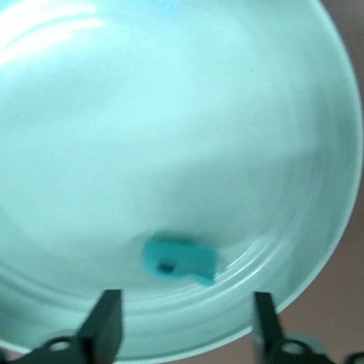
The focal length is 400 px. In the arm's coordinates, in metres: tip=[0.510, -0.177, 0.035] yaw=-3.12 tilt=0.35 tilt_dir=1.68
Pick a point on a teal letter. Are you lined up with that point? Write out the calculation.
Teal letter: pixel (179, 260)
Where the gripper would land: (188, 283)
Gap right in the picture ≈ -0.003 m
Gap up in the picture ≈ 0.012 m
Picture right, in the arm's axes = (cos(yaw), sin(yaw)) = (cos(-3.12), sin(-3.12)) = (-1.000, -0.022)
Picture up, in the arm's axes = (-sin(yaw), cos(yaw)) = (0.022, -1.000)
Move = gap right × picture right + gap up × picture up = -0.003 × (-1.000, -0.022) + 0.012 × (0.022, -1.000) = (0.003, -0.012) m
Target = tip + move = (0.510, -0.177) + (0.003, -0.012) = (0.513, -0.189) m
Length of the move = √(0.003² + (-0.012)²) = 0.012 m
Lined up (within 0.02 m)? 0.012 < 0.02, so yes
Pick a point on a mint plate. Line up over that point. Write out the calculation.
Mint plate: pixel (313, 55)
Where the gripper would land: (188, 283)
Gap right in the picture ≈ 0.050 m
Gap up in the picture ≈ 0.103 m
Picture right, in the arm's axes = (cos(yaw), sin(yaw)) = (cos(-3.12), sin(-3.12)) = (-1.000, -0.022)
Picture up, in the arm's axes = (-sin(yaw), cos(yaw)) = (0.022, -1.000)
Move = gap right × picture right + gap up × picture up = 0.050 × (-1.000, -0.022) + 0.103 × (0.022, -1.000) = (-0.048, -0.104) m
Target = tip + move = (0.510, -0.177) + (-0.048, -0.104) = (0.462, -0.281) m
Length of the move = √((-0.048)² + (-0.104)²) = 0.115 m
Lined up before moving (within 0.02 m)? 0.115 ≥ 0.02, so no
